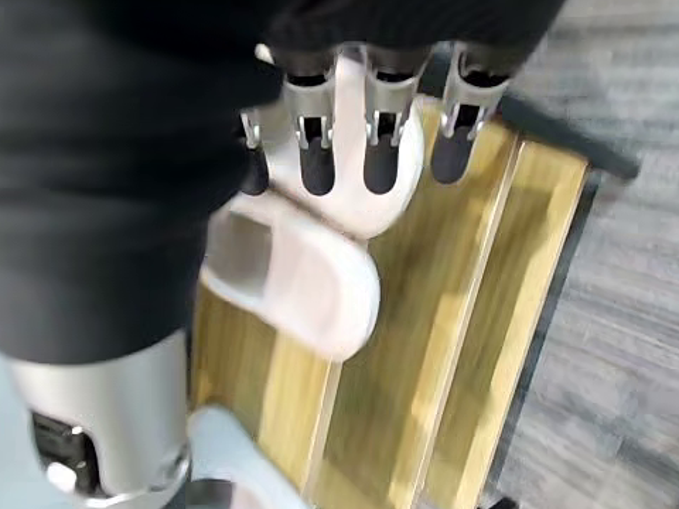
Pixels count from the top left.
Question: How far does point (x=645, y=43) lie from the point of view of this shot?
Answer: 57.4 centimetres

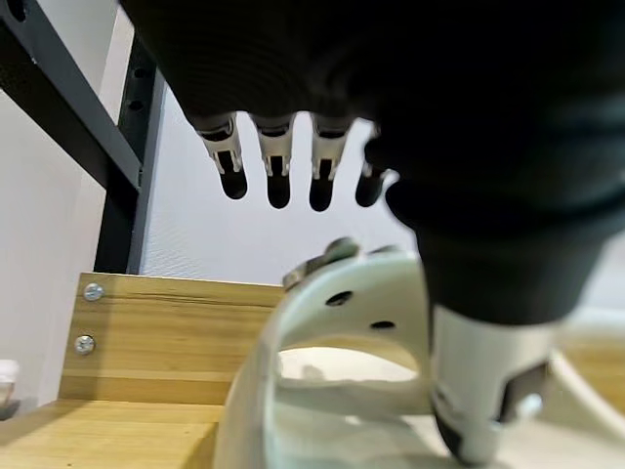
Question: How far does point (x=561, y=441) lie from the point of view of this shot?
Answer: 7.9 centimetres

